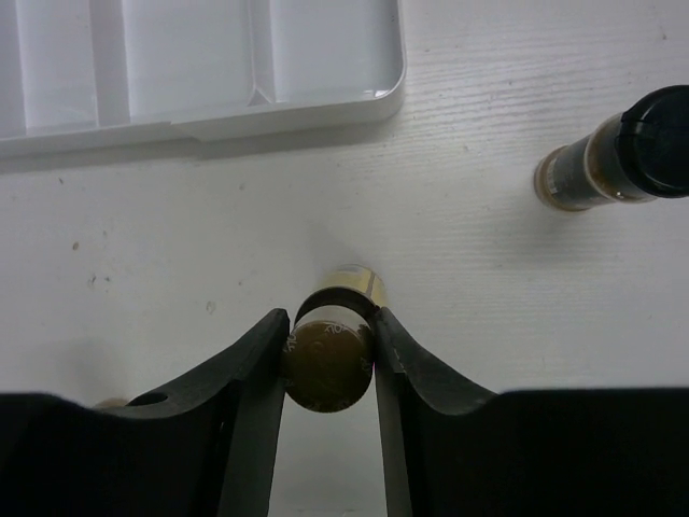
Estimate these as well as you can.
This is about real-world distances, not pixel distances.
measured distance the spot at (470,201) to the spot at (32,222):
30 cm
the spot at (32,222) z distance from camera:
30 cm
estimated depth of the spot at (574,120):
26 cm
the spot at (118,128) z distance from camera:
26 cm
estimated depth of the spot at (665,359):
26 cm
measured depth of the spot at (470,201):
26 cm
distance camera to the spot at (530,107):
26 cm
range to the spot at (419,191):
27 cm
